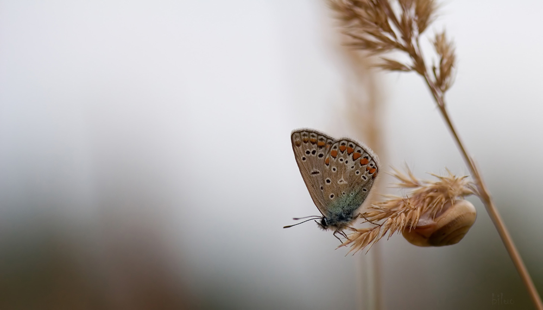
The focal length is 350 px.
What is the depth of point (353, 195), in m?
0.064
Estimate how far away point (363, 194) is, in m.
0.063
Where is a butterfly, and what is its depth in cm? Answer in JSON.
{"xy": [334, 176], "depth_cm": 6.2}
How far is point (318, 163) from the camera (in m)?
0.063
